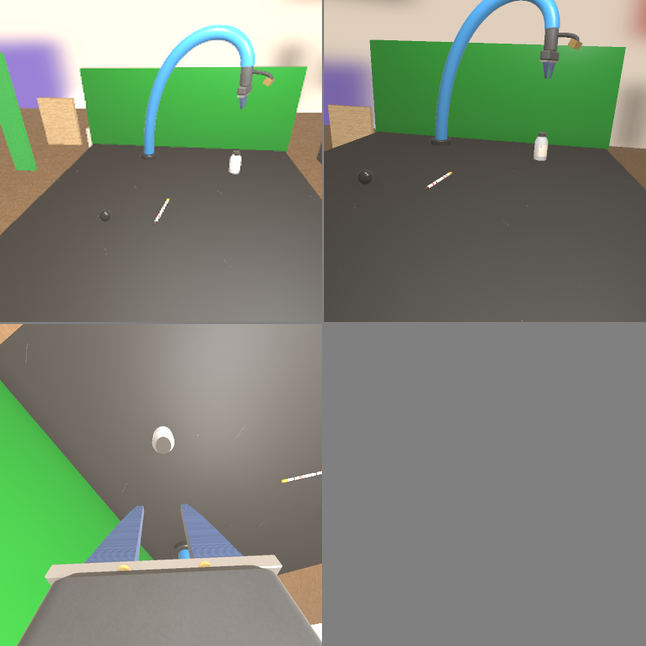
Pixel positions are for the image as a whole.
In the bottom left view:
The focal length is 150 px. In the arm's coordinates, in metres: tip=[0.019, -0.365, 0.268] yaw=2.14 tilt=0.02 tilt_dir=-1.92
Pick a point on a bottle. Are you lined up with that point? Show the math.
Bottle: pixel (163, 441)
Where the gripper would land: (160, 447)
Gap right in the picture: about 0.005 m
Gap up in the picture: about 0.012 m
Picture right, in the arm's axes = (cos(yaw), sin(yaw)) = (cos(2.14), sin(2.14)) = (-0.539, 0.842)
Picture up, in the arm's axes = (-sin(yaw), cos(yaw)) = (-0.842, -0.539)
Move = gap right * picture right + gap up * picture up = 0.005 * (-0.539, 0.842) + 0.012 * (-0.842, -0.539) = (-0.013, -0.002) m
Target = tip + move = (0.019, -0.365) + (-0.013, -0.002) = (0.006, -0.367) m
Distance to move = sqrt((-0.013)^2 + (-0.002)^2) = 0.013 m
Lined up (within 0.02 m)? 0.013 < 0.02, so yes
